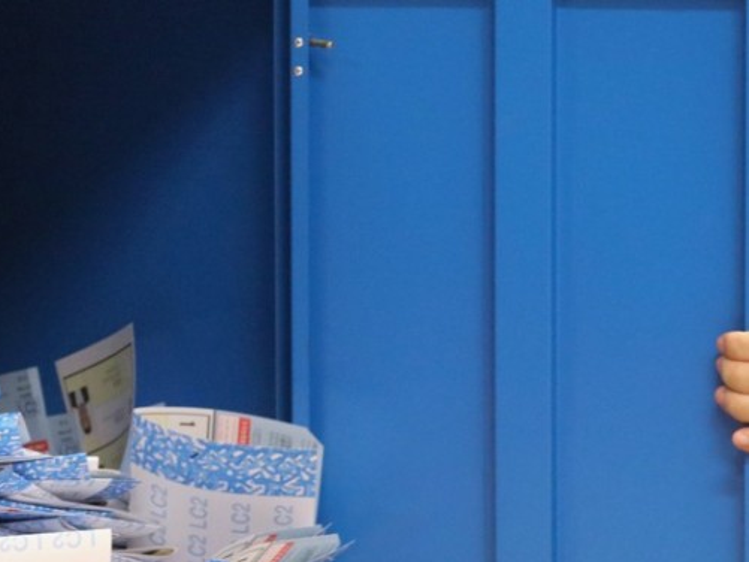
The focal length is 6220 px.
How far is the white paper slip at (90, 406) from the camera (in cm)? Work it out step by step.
Edges: (116, 331), (115, 469)
Physical size ≈ 9.9 cm
Size in pixels = √((116 − 115)² + (469 − 331)²) = 138 px
Distance from the camera = focal length × physical size / size in pixels = 6220 × 9.9 / 138 = 446.2 cm
